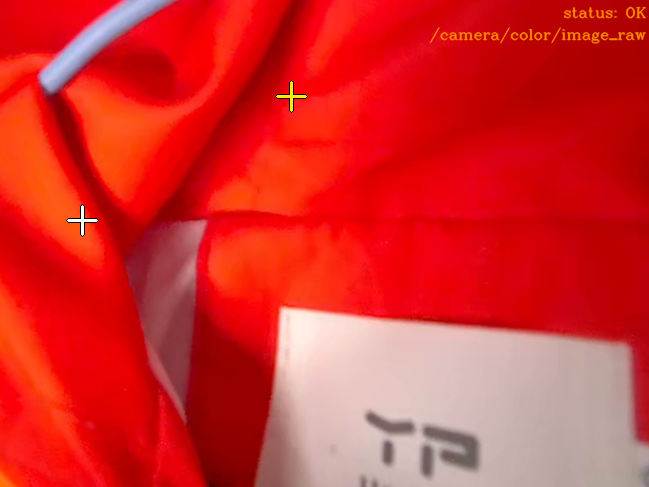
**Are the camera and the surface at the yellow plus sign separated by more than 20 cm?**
no

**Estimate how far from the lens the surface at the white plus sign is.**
about 8.3 cm

